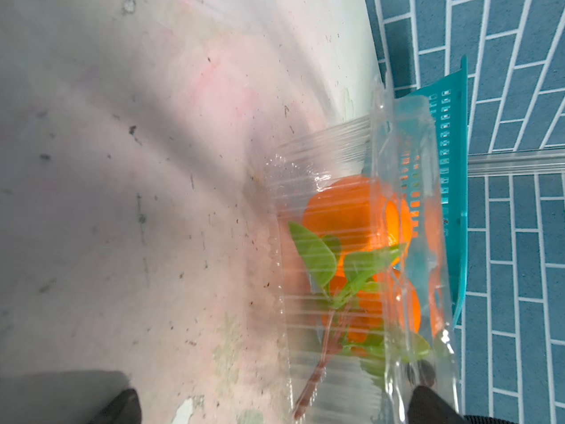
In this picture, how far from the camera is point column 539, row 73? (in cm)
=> 46.2 cm from the camera.
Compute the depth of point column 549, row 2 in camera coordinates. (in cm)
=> Roughly 37.3 cm from the viewpoint.
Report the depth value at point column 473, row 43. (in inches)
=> Around 17.1 in.
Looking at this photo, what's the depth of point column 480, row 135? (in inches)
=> I'd estimate 23.9 in.
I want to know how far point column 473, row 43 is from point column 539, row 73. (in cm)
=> Roughly 12.1 cm in a straight line.
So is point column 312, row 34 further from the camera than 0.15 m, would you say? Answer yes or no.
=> Yes.
